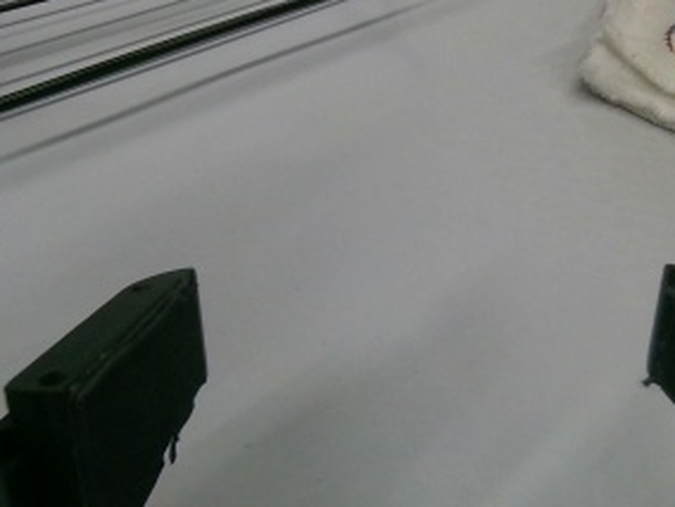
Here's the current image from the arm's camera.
<question>I need to know: is the point at (86, 127) over 0.14 meters from the camera?</question>
<answer>Yes.</answer>
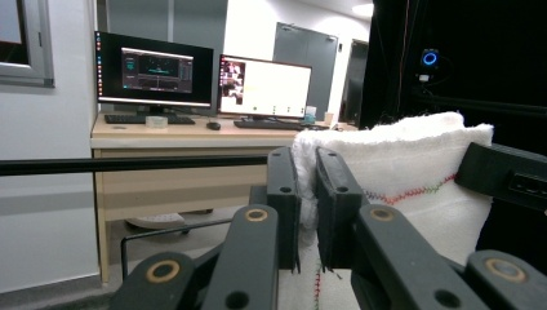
<question>I need to know: is the point at (484, 109) over 2 meters from the camera?</question>
<answer>No.</answer>
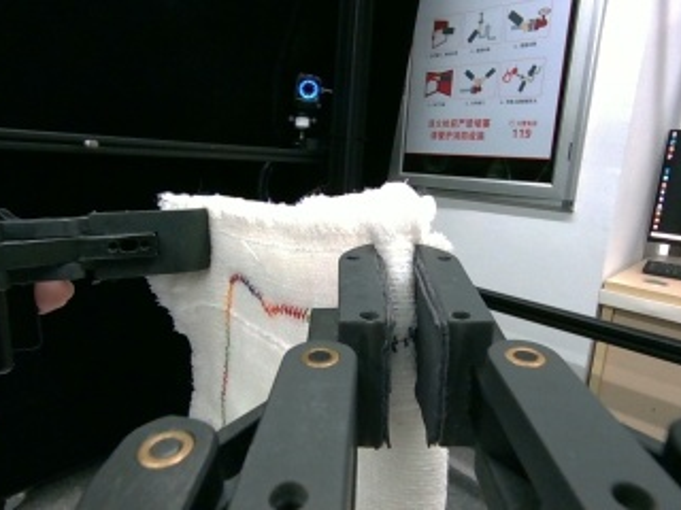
<question>I need to know: is the point at (358, 120) over 0.66 meters from the camera?</question>
<answer>Yes.</answer>
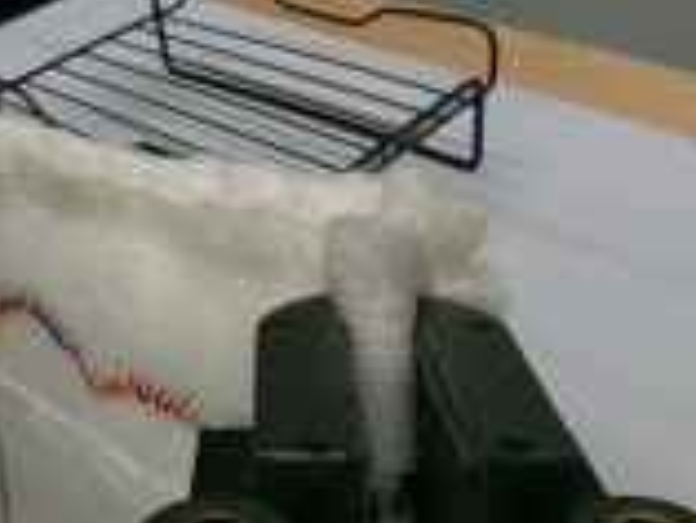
<question>I need to know: is the point at (201, 245) over 0.08 meters from the camera?</question>
<answer>Yes.</answer>
